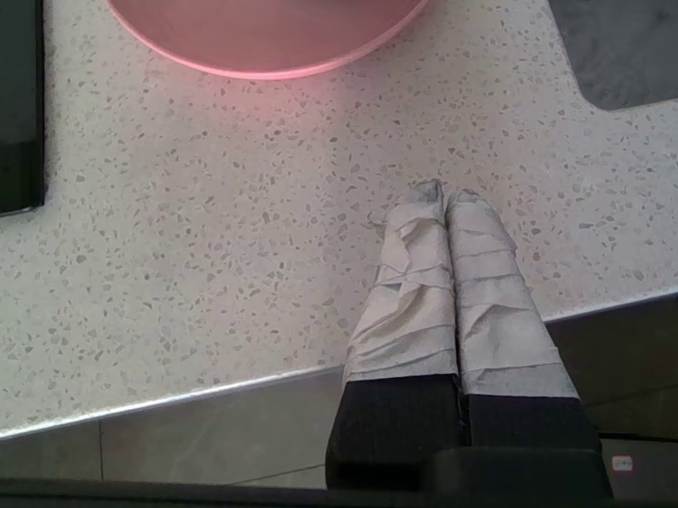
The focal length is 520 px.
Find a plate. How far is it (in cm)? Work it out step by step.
Pixel: (234, 26)
Endpoints: (108, 5), (426, 5)
Span in the image = 426 - 108 = 318 px
Real span ≈ 16.5 cm
Distance = focal length × real span / span in the image = 520 × 16.5 / 318 = 27.0 cm
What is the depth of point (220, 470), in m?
1.105
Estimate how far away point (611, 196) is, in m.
0.275
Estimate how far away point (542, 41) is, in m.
0.301
